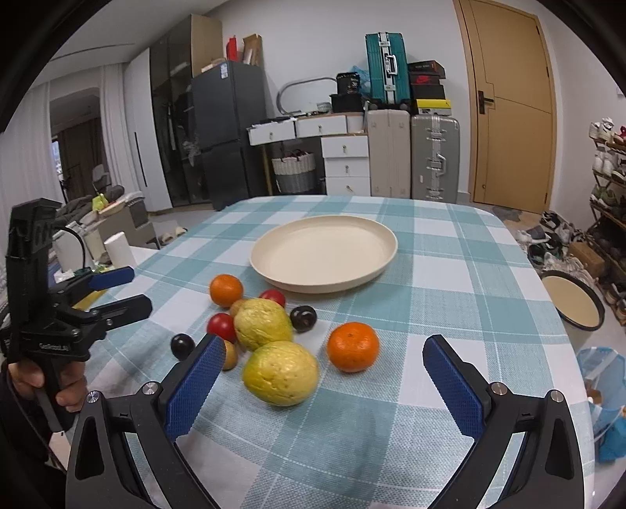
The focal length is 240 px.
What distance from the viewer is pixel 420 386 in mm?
159

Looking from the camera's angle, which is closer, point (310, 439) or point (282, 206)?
point (310, 439)

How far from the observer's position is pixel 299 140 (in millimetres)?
2019

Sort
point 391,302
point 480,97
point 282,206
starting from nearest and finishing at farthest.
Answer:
point 391,302 → point 282,206 → point 480,97

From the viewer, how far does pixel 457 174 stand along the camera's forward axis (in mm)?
1369

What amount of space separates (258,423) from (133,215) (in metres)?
1.819

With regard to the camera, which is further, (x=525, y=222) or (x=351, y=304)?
(x=525, y=222)

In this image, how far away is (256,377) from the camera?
13.7 centimetres

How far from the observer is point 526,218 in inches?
59.59

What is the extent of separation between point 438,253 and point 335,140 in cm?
154.2

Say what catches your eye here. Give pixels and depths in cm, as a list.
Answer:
- cream plate (385,235): 33.0 cm
- orange (353,345): 16.6 cm

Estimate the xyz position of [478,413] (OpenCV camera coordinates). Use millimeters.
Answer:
(49, 45, 55)

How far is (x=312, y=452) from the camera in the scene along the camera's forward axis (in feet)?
0.412

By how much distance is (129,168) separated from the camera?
2299 mm

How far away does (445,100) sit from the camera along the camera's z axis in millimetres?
1211

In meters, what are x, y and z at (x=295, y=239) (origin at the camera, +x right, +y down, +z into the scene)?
(-0.047, -0.052, 0.381)

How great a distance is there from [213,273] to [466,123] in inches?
86.39

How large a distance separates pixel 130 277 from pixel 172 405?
9.23 inches
